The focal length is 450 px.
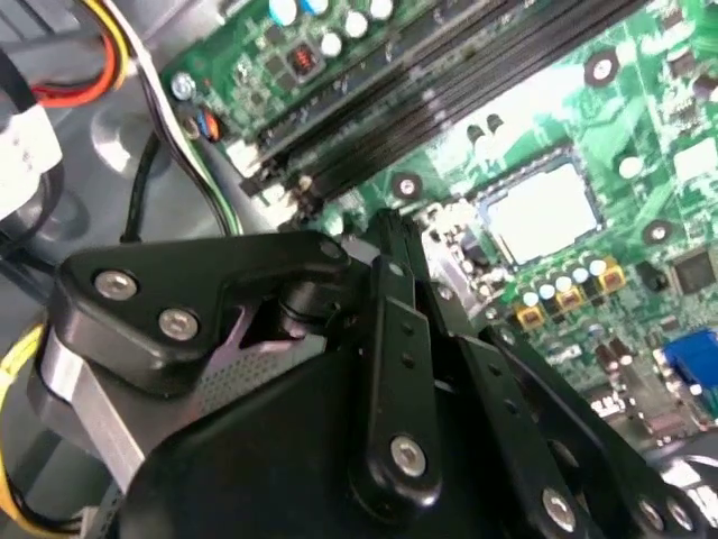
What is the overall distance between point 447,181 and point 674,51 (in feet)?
0.273

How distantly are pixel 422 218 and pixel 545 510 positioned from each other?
0.124m

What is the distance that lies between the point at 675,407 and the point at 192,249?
0.693 ft

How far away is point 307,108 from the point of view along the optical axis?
13.9 cm

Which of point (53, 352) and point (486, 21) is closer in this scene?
point (53, 352)

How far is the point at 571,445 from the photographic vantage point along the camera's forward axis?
0.327ft

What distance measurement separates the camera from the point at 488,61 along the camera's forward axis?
142 mm

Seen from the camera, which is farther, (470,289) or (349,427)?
(470,289)

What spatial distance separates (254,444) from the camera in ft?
0.201

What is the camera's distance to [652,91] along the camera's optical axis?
150 millimetres

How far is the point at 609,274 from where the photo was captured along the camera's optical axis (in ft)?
0.599

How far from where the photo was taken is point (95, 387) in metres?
0.069

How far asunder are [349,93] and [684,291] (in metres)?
0.175

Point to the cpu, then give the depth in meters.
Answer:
(546,215), 0.169 meters

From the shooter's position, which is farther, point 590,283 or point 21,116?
point 590,283

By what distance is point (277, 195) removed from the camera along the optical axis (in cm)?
15.6

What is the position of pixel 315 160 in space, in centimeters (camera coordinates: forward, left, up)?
(16.1, 1.5, 3.9)

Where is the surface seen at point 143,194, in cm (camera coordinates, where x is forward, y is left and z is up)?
(18.2, 8.9, 3.0)
